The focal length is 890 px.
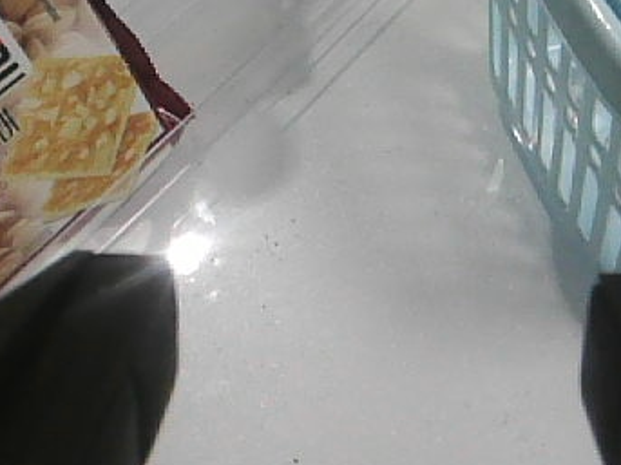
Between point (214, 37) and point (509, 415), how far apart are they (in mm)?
257

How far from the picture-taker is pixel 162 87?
0.43m

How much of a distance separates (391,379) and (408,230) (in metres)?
0.07

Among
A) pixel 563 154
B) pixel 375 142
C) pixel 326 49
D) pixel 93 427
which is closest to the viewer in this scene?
pixel 93 427

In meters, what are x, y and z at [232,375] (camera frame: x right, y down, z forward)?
(-0.032, 0.059, 0.391)

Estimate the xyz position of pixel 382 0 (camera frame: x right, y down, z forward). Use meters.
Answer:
(0.041, -0.132, 0.497)

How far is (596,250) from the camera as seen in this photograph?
36.7cm

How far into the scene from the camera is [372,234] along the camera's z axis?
16.55 inches

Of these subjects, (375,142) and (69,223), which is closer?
(69,223)

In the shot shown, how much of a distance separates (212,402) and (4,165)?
0.13 metres

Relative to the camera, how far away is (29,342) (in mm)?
95

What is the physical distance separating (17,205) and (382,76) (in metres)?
0.19

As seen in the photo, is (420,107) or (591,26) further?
(420,107)

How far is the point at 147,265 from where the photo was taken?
0.377ft

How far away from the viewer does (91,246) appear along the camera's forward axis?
420mm

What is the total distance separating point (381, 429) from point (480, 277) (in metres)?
0.08

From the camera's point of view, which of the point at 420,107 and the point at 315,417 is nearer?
the point at 315,417

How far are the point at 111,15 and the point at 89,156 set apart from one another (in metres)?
0.06

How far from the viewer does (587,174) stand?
349mm

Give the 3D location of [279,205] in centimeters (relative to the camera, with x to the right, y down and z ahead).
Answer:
(-1.5, -1.3, 43.2)

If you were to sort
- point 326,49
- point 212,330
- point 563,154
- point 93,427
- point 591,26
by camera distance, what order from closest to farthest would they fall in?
1. point 93,427
2. point 591,26
3. point 563,154
4. point 212,330
5. point 326,49

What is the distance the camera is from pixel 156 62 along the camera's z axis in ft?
1.59

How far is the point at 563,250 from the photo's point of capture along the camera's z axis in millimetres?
407
